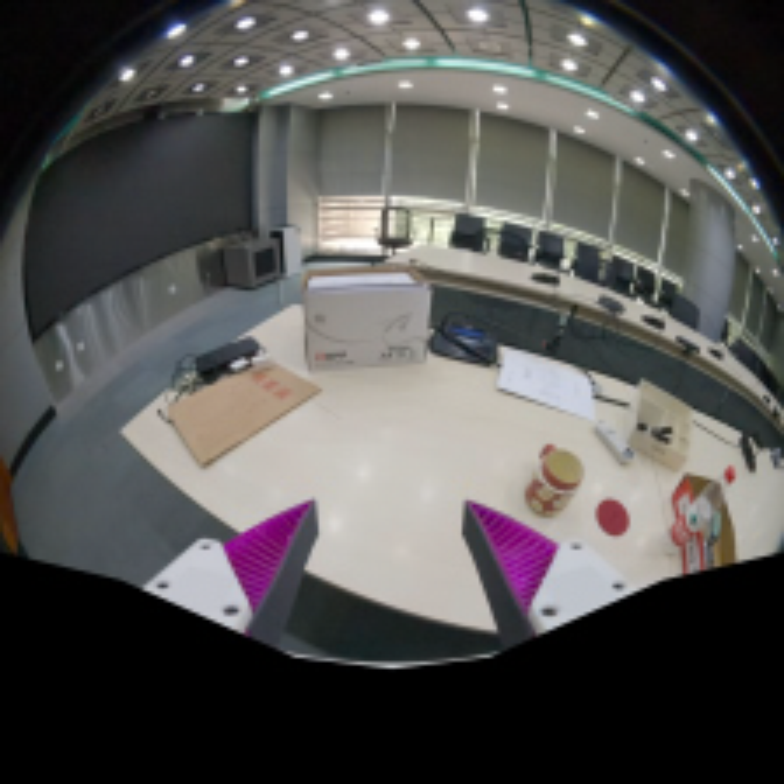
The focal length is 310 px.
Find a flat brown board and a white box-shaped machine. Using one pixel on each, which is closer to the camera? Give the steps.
Flat brown board: pixel (243, 411), depth ≈ 64.2 cm
White box-shaped machine: pixel (365, 323), depth ≈ 74.0 cm
Compare the depths: 64.2 < 74.0
Answer: flat brown board
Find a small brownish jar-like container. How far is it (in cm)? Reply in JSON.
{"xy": [558, 477], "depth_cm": 42.5}
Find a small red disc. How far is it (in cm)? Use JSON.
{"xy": [614, 516], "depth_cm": 44.3}
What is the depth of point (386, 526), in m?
0.453
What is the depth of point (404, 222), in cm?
452.8
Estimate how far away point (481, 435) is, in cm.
63.0
